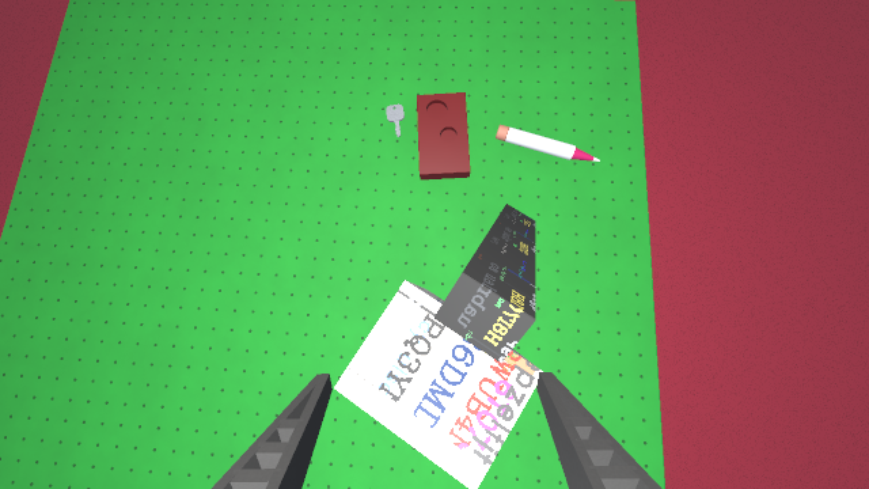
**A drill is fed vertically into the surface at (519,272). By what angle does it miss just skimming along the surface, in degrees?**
29

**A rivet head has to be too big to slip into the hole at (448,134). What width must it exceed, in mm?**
21

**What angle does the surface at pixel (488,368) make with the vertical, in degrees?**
90

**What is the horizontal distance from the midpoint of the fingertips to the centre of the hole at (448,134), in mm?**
233

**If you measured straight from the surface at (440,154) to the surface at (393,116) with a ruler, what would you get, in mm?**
91

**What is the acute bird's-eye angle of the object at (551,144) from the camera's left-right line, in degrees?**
19

